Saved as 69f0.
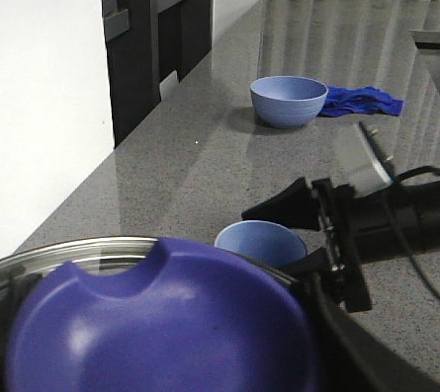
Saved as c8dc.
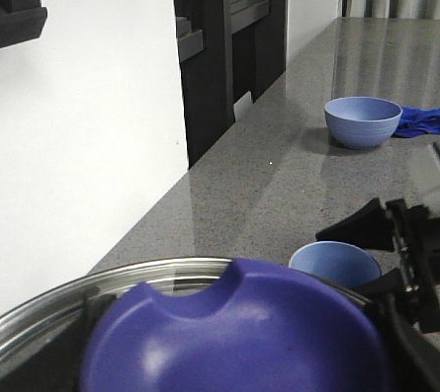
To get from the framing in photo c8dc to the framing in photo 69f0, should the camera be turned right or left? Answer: right
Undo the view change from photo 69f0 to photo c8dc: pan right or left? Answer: right
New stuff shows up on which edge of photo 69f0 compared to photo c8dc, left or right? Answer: right
